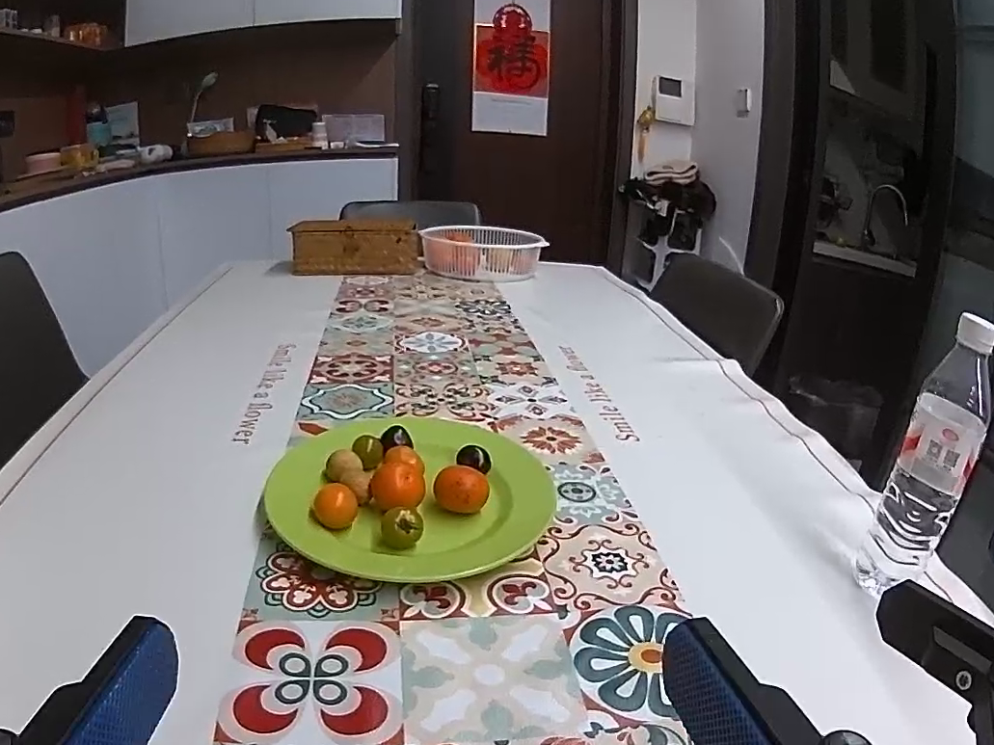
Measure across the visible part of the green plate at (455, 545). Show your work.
Physical size: about 21.1 cm
Edge pixels: (264, 500), (555, 500)
Size in pixels = 555 - 264 = 291 px
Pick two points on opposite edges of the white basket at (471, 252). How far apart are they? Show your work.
Physical size: about 22.5 cm
Edge pixels: (424, 250), (538, 255)
Size in pixels = sqrt((538 - 424)^2 + (255 - 250)^2) = 114 px
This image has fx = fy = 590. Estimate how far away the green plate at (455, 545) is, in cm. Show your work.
Depth = focal length * physical size / size in pixels = 590 * 21.1 / 291 = 42.8 cm
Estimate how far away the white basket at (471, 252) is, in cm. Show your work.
Depth = focal length * physical size / size in pixels = 590 * 22.5 / 114 = 116.4 cm
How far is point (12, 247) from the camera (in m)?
1.039
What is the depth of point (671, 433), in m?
0.569
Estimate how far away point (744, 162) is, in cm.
170.4
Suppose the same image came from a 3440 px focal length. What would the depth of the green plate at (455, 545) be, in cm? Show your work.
Depth = focal length * physical size / size in pixels = 3440 * 21.1 / 291 = 249.4 cm
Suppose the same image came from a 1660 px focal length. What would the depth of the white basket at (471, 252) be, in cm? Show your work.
Depth = focal length * physical size / size in pixels = 1660 * 22.5 / 114 = 327.6 cm
